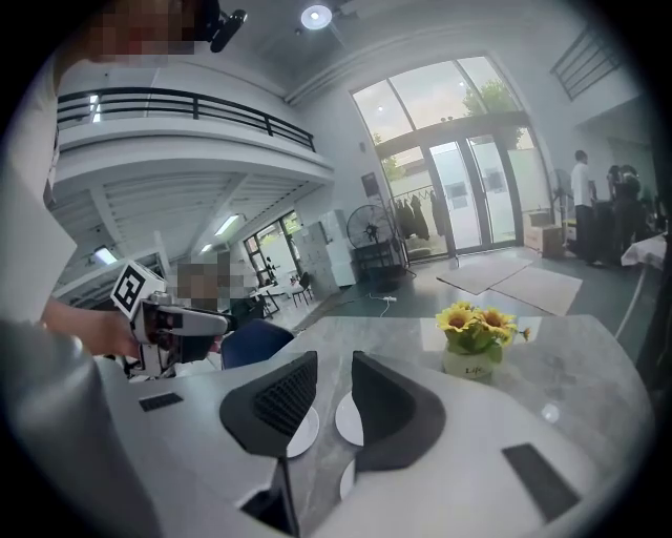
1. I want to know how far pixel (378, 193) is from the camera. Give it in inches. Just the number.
119.0
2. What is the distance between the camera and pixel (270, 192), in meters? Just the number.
3.260
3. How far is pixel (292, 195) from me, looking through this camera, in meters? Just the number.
3.825
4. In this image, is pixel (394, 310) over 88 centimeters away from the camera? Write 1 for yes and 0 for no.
1
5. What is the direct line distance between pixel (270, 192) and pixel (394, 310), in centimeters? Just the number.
353.3
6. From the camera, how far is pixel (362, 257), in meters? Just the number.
3.403
